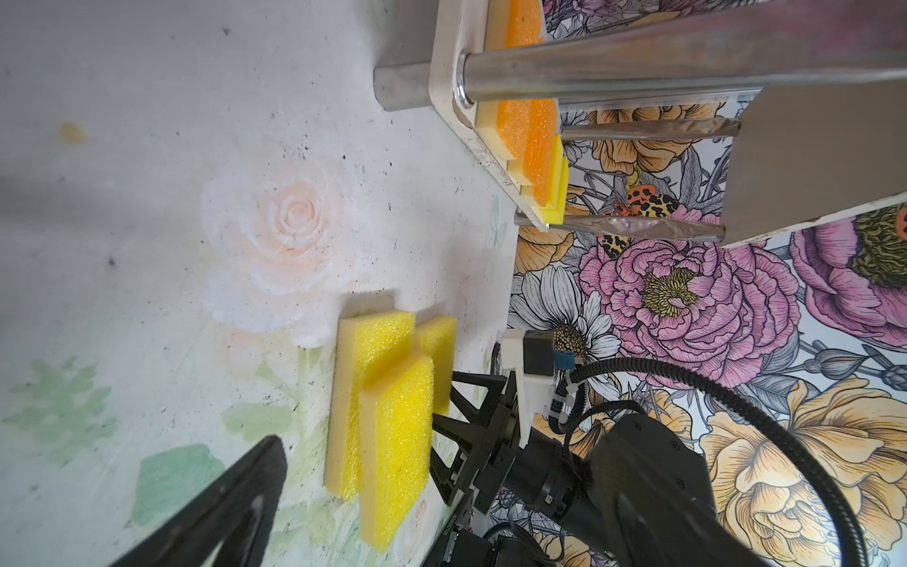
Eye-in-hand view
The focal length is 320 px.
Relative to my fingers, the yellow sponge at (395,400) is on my left.
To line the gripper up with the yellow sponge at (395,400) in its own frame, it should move 3.3 cm to the left and 7.9 cm down.
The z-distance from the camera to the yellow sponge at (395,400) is 21.3 cm.
